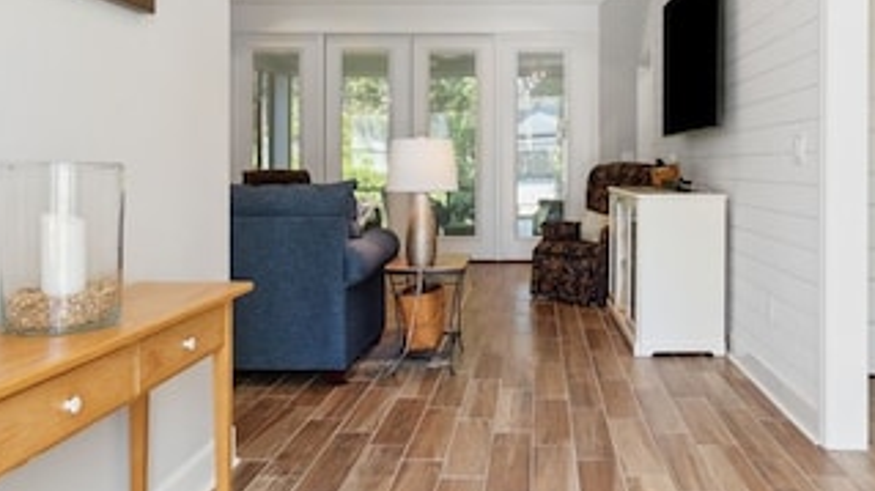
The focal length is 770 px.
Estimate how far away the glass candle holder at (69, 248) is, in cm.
146.4
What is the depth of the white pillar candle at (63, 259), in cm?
145.7
